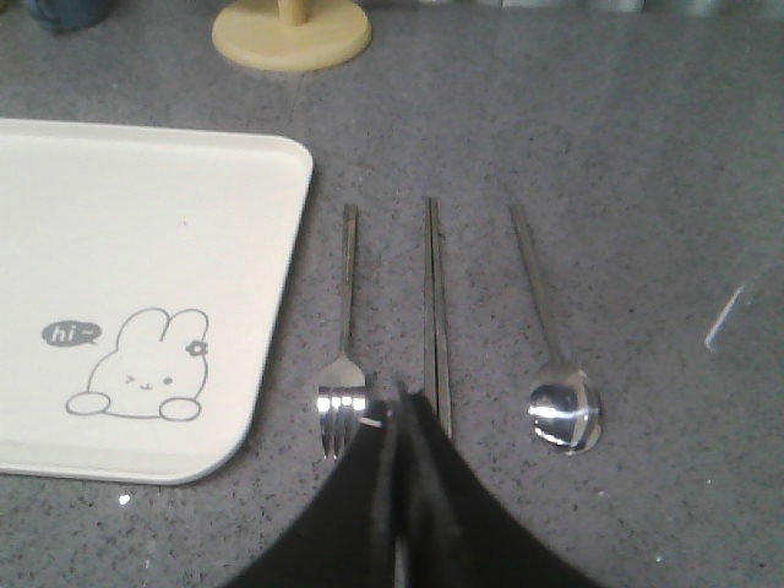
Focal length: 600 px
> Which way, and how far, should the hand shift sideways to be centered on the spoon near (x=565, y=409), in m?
right by 0.087 metres
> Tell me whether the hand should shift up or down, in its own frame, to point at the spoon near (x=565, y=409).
down
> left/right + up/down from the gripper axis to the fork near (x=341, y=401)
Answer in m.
left by 0.029 metres, then down by 0.097 metres
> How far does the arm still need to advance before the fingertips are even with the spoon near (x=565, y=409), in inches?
6.8 inches
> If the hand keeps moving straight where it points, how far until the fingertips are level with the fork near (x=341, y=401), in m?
0.172 metres
